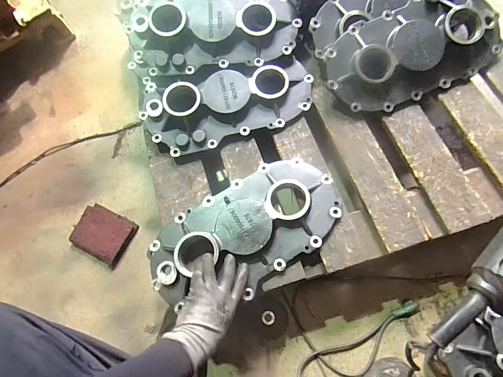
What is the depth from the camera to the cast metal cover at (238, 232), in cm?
61.4
